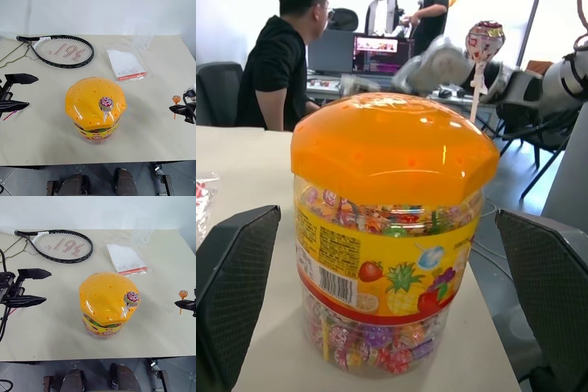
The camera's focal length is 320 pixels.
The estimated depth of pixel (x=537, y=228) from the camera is 0.083 m.
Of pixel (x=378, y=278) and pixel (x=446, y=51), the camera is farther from pixel (x=446, y=51).
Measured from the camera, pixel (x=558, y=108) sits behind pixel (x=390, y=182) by 0.319 m.
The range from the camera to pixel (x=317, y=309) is 0.223 m.
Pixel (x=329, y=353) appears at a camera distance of 0.243 m.
